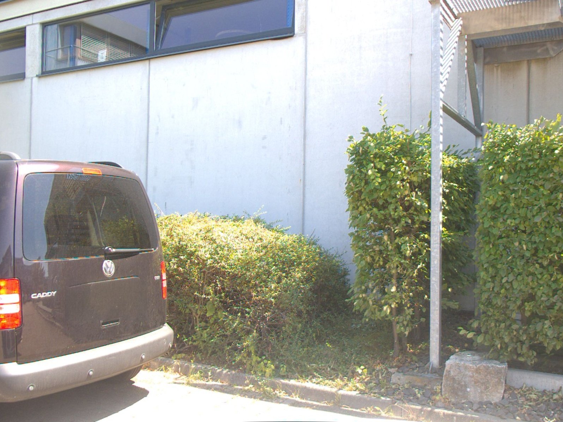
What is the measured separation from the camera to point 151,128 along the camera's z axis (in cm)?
920

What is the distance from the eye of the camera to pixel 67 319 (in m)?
3.80

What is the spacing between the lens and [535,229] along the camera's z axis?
429 centimetres

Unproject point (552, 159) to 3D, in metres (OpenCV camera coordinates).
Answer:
(2.02, -0.37, 4.20)

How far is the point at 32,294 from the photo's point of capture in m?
3.69

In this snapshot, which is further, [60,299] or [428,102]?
[428,102]

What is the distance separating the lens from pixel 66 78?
403 inches

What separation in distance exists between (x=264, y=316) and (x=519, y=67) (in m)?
4.02

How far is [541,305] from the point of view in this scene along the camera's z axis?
4.28 metres

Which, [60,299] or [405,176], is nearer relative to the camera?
[60,299]

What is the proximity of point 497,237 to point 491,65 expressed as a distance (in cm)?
304

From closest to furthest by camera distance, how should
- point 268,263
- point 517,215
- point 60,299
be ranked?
1. point 60,299
2. point 517,215
3. point 268,263

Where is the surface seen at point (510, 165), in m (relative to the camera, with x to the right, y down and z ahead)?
(1.78, -0.33, 4.39)

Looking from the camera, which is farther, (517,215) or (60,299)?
(517,215)

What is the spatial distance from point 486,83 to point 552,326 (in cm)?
321

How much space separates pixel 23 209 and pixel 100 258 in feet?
1.94

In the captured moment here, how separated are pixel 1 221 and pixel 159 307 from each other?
1.63 m

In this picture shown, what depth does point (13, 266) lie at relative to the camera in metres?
3.56

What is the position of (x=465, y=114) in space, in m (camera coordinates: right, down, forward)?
(1.85, -0.92, 5.68)

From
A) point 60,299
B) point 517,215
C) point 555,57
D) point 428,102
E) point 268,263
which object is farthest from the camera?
point 428,102

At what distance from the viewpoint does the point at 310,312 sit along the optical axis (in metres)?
5.78

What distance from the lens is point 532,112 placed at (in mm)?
6461

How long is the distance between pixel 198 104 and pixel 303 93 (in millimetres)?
1814
